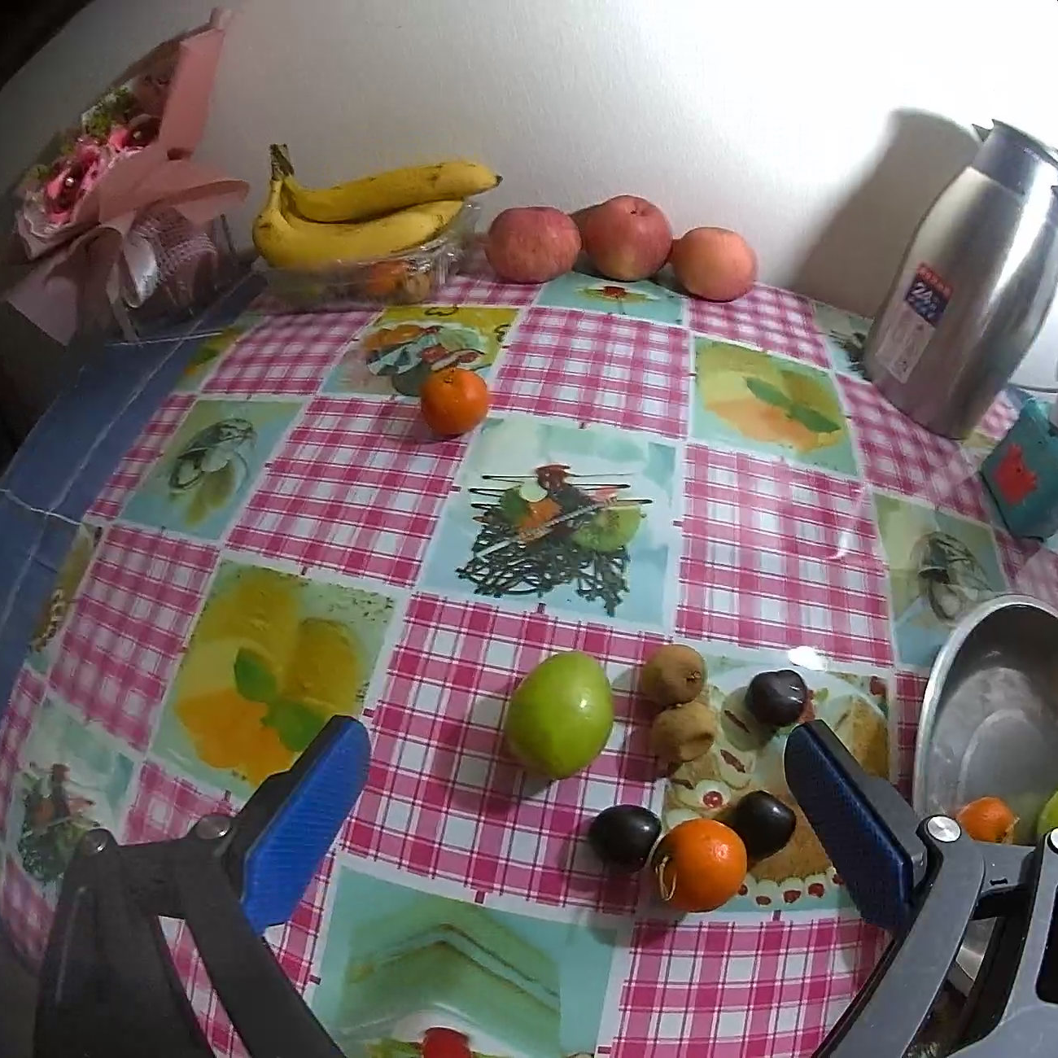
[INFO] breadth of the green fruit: 4.6 cm.
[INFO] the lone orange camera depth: 25.5 cm.
